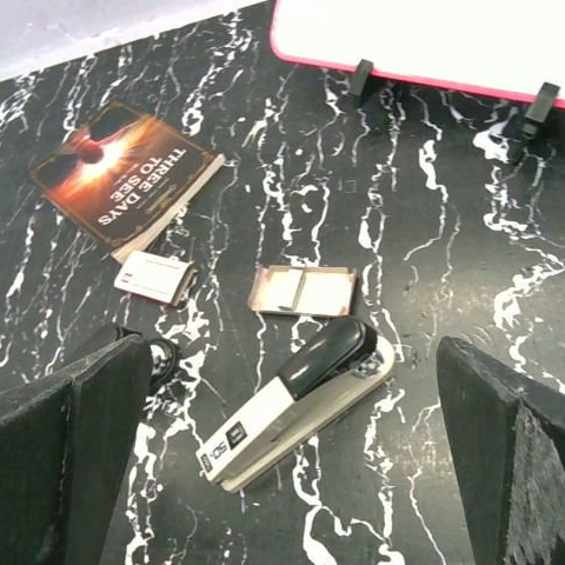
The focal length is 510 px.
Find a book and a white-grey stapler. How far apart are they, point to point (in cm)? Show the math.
Book: pixel (127, 170), depth ≈ 53.5 cm
White-grey stapler: pixel (339, 365), depth ≈ 32.0 cm
Gap in the image plane ≈ 27.4 cm
Depth gap = 53.5 − 32.0 = 21.5 cm
Total distance = √(gap in the image plane² + depth gap²) = √(27.4² + 21.5²) = 34.8 cm
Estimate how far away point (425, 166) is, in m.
0.431
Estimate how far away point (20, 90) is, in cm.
70.7
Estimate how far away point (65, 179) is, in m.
0.555
